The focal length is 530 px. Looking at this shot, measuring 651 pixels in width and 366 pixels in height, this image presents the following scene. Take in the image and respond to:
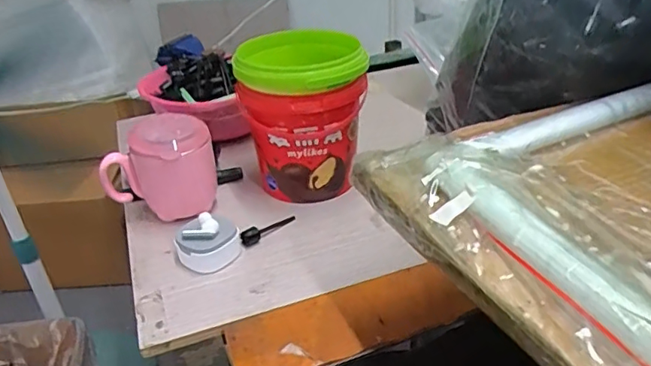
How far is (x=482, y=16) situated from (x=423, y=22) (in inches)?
12.83

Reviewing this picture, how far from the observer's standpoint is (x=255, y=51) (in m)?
0.58

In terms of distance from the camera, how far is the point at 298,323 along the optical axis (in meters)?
0.42

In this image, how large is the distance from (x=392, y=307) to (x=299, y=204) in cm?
18.0

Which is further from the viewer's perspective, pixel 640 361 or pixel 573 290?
pixel 573 290

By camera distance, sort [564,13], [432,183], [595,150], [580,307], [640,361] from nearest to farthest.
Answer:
[640,361]
[580,307]
[432,183]
[595,150]
[564,13]

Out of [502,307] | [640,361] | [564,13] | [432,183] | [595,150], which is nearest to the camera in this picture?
[640,361]

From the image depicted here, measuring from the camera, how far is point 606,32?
0.39 meters

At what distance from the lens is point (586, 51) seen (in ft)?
1.33

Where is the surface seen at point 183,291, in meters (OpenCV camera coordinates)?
(-0.125, 0.096, 0.471)

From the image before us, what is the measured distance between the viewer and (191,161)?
21.40 inches

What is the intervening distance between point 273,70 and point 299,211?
153mm

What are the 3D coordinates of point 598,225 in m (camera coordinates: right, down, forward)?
(0.140, 0.022, 0.274)

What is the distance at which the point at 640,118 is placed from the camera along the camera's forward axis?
1.237 feet

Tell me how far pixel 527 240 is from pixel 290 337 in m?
0.22

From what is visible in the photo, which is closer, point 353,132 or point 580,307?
point 580,307

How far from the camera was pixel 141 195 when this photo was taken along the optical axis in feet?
1.88

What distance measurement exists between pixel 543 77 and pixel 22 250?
1.03m

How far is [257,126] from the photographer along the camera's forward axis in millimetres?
543

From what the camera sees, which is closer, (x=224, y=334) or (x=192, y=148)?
(x=224, y=334)

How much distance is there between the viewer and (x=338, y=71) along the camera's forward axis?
1.650 ft

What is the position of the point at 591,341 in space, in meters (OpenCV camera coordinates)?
(0.103, 0.062, 0.208)

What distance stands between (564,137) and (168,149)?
0.35 meters
